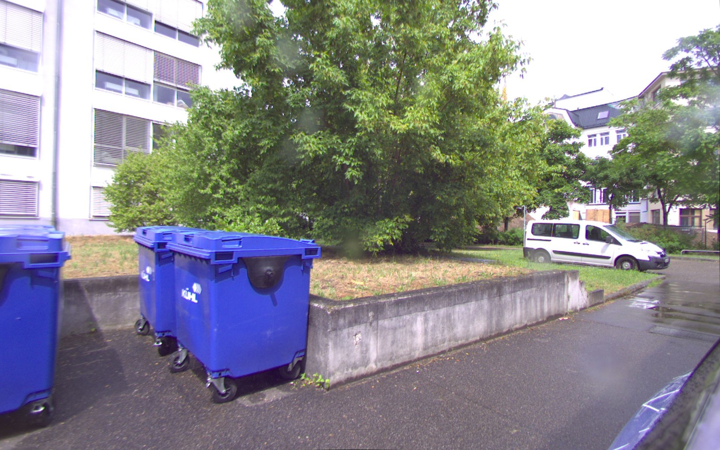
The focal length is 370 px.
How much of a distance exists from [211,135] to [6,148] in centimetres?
1022

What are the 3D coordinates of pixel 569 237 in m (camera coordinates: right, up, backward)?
(8.53, -0.63, -14.78)

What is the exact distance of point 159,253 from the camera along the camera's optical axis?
3.82 metres

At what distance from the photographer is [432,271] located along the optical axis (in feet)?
17.5

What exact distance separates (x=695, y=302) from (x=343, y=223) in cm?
789

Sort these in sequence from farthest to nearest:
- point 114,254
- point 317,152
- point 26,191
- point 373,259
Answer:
point 26,191
point 114,254
point 373,259
point 317,152

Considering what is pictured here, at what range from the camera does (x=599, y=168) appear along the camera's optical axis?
2732cm

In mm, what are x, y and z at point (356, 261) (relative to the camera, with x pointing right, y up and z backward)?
(15, -731, -6933)

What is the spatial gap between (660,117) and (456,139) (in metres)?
31.5

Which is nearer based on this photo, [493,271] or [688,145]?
[493,271]

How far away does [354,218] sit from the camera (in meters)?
7.58

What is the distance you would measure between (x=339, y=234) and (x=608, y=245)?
11.4 m

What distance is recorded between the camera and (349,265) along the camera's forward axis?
6.42 metres

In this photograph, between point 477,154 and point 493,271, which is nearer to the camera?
point 493,271

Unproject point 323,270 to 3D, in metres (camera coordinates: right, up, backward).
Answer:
(-0.46, -0.71, -5.51)

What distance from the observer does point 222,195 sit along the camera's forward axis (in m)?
8.18

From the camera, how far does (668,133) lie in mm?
26691

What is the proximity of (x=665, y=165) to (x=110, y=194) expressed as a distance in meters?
31.5

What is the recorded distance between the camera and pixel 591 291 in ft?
24.2

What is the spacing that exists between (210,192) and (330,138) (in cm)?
347

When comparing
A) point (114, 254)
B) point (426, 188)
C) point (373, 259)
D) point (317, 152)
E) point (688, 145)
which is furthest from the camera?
point (688, 145)

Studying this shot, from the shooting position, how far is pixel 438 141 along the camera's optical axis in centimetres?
709

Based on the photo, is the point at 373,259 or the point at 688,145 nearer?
the point at 373,259
